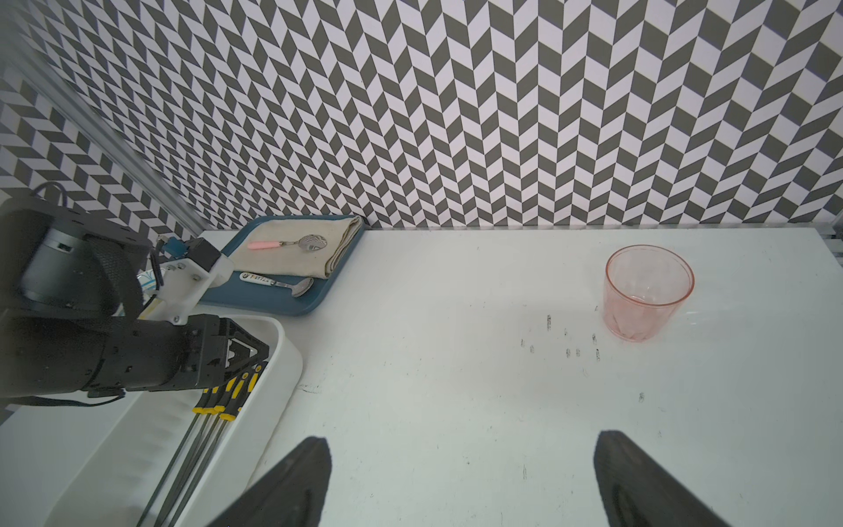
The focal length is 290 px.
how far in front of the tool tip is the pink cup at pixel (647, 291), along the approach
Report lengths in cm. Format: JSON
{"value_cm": 22.2}
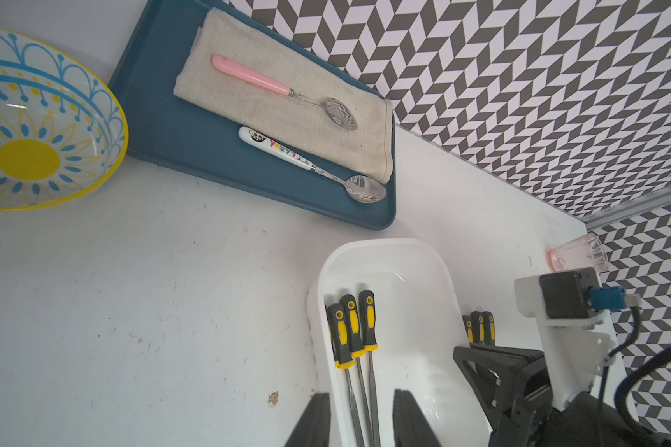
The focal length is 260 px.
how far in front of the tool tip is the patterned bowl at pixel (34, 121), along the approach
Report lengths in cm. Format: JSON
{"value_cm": 17.7}
